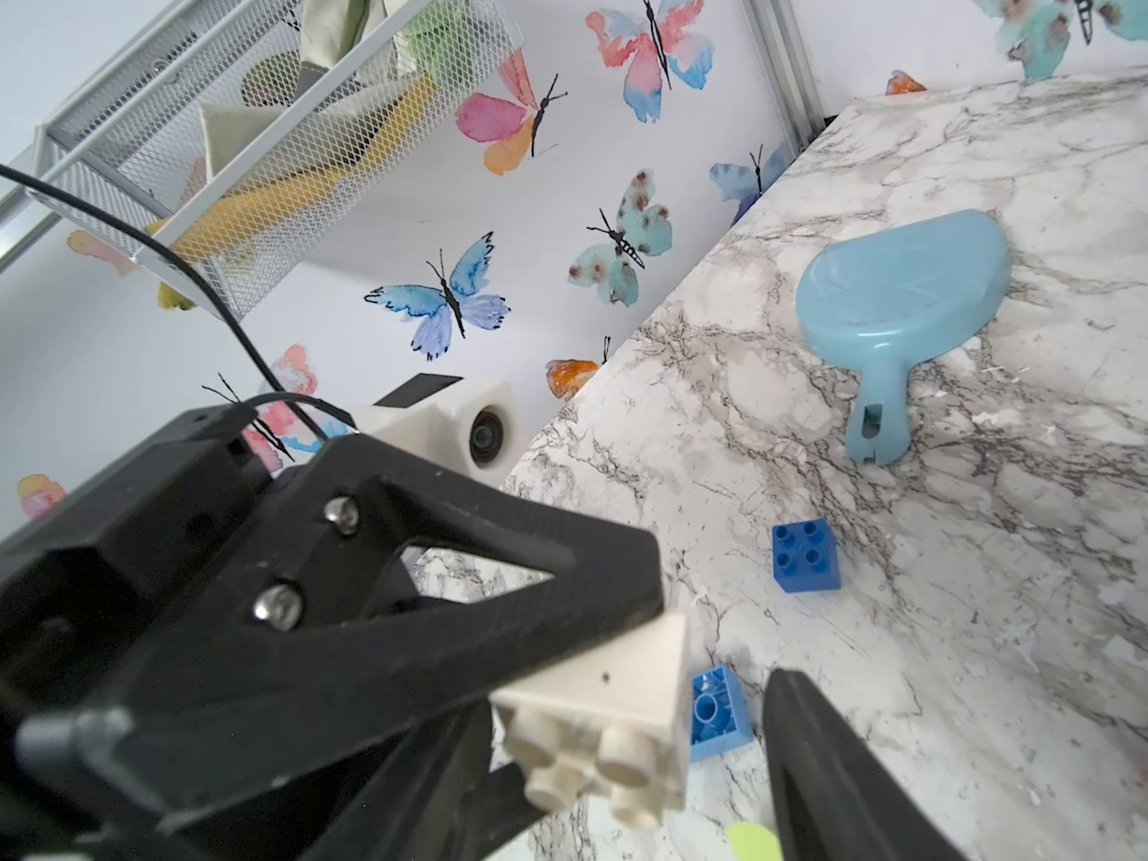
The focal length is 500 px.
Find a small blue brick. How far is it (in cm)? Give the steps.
Pixel: (803, 542)
Opposite edges: (772, 560), (836, 553)
Size in pixels = sqrt((836 - 772)^2 + (560 - 553)^2) = 64 px
Real size: about 3.4 cm
Distance = focal length * real size / size in pixels = 500 * 3.4 / 64 = 26.6 cm
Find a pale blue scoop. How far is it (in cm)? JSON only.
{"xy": [897, 294], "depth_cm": 34.2}
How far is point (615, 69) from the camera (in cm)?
51.7
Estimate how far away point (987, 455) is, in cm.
27.5
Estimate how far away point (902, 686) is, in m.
0.238
